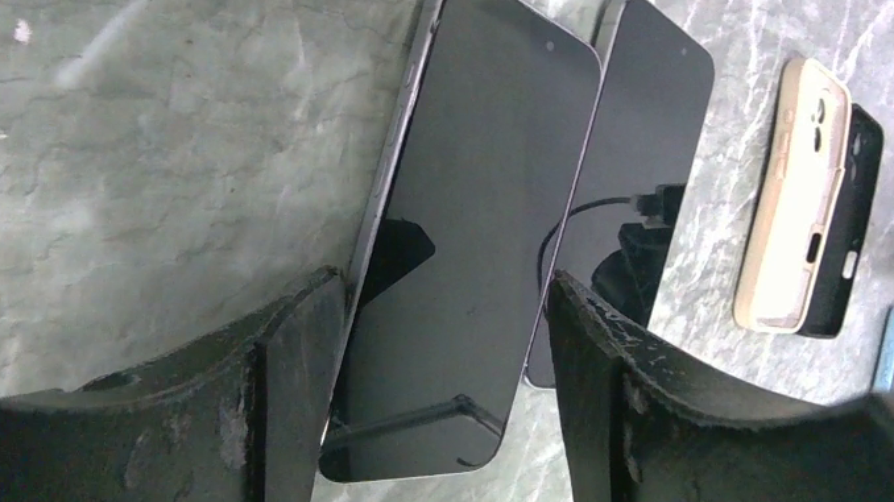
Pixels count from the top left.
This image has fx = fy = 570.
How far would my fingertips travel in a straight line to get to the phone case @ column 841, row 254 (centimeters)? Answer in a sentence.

The phone case @ column 841, row 254 sits 35.9 cm from the gripper's fingertips.

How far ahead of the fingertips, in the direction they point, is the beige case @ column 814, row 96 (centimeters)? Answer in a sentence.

The remaining forward travel before the fingers are even with the beige case @ column 814, row 96 is 17.9 cm.

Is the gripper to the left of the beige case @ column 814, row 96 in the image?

yes

